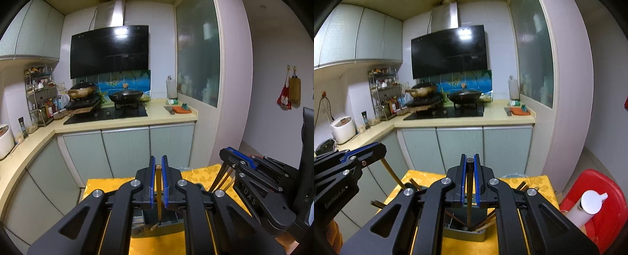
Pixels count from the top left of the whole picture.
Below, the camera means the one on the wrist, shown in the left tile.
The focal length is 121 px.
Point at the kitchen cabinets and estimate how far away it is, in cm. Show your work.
Pixel: (125, 153)
Edge pixels: (106, 154), (149, 150)
Span in pixels = sqrt((149 - 106)^2 + (154 - 150)^2) = 43 px
Actual span ≈ 36.2 cm
Distance from the camera = focal length * actual span / span in pixels = 121 * 36.2 / 43 = 101.9 cm
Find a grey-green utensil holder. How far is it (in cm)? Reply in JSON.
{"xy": [167, 225], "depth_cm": 21.8}
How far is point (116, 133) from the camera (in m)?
0.872
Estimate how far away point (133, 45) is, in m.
0.977
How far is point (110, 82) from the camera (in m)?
1.202
